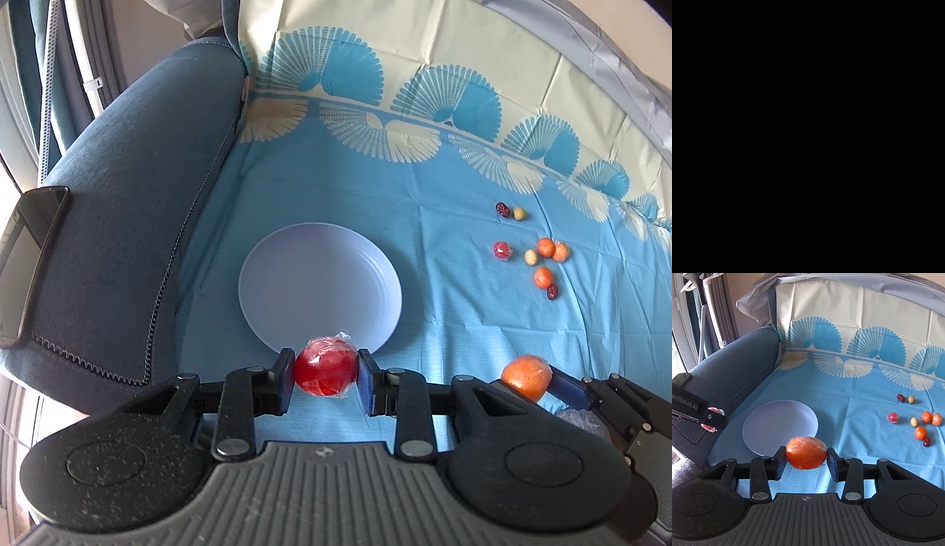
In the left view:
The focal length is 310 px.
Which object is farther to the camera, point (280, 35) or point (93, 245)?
point (280, 35)

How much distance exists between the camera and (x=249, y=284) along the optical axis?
1.174 ft

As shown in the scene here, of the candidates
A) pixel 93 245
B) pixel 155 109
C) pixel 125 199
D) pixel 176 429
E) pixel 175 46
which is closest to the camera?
pixel 176 429

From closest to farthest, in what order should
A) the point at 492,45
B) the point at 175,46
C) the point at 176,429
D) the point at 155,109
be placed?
the point at 176,429
the point at 155,109
the point at 492,45
the point at 175,46

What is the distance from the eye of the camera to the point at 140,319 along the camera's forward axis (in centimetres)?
26.7

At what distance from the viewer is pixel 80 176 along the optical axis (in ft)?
0.765

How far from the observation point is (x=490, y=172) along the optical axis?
587 mm

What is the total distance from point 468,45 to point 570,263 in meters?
0.495

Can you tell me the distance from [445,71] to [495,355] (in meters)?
0.557

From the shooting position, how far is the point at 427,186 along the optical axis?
0.527m

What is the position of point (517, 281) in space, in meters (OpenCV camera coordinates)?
(0.312, 0.001, 0.446)

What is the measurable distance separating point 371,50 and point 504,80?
1.002ft

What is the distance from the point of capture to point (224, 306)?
1.141ft

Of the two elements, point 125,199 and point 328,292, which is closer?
point 125,199

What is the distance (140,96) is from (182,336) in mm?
338

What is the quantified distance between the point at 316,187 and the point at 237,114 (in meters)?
0.227

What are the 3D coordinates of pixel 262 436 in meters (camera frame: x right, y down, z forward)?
(-0.068, 0.163, 0.293)

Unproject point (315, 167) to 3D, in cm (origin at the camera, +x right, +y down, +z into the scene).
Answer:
(-2.2, -19.2, 51.0)

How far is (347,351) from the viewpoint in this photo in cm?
14.1

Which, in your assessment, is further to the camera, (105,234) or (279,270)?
(279,270)

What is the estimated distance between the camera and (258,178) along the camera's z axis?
47.3 cm

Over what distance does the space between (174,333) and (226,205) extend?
20.6 centimetres

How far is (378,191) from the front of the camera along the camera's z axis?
0.503 meters
